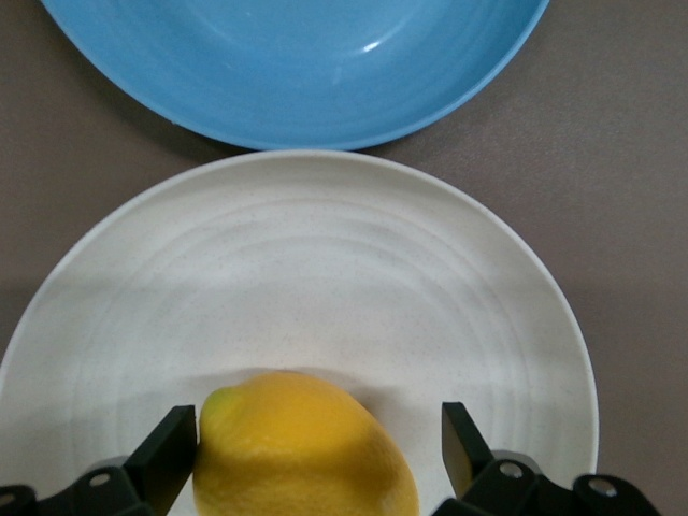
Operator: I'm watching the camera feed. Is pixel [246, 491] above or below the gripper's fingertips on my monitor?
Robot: below
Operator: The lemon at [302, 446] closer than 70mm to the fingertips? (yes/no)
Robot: yes
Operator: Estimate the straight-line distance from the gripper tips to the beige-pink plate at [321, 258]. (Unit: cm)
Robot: around 6.1cm
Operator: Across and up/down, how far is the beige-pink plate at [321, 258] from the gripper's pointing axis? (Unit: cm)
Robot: right 0.1cm, up 5.9cm
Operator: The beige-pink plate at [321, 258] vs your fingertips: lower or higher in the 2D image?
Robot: higher
